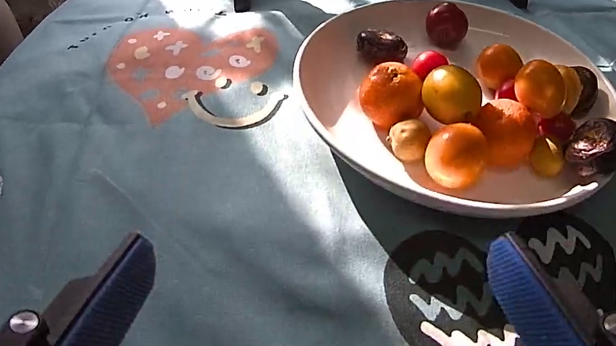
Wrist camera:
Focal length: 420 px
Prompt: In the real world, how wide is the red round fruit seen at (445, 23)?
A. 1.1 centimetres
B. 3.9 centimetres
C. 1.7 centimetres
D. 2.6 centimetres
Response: B

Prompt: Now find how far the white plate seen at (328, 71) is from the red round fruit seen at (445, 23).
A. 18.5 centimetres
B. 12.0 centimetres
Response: B

